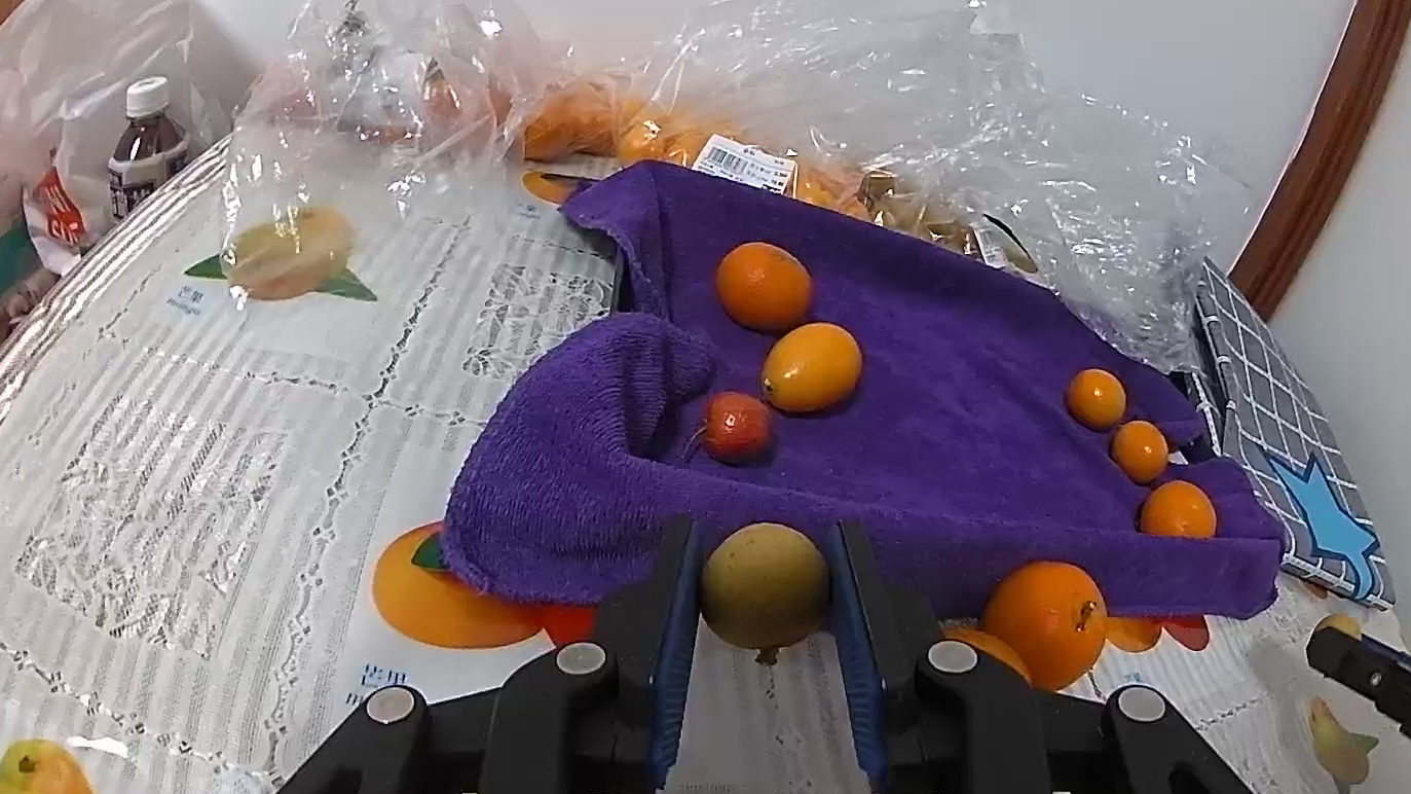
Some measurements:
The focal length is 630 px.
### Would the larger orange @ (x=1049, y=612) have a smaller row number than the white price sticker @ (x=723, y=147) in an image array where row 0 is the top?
No

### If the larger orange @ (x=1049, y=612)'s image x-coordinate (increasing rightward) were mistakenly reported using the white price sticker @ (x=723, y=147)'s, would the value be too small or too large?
Too small

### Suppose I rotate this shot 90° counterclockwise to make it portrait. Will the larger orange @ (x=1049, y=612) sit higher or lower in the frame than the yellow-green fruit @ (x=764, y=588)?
Higher

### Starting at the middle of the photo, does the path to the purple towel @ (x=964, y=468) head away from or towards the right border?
Towards

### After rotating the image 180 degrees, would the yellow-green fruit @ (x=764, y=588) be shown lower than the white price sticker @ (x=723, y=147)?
No

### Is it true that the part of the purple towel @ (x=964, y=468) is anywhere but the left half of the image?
Yes

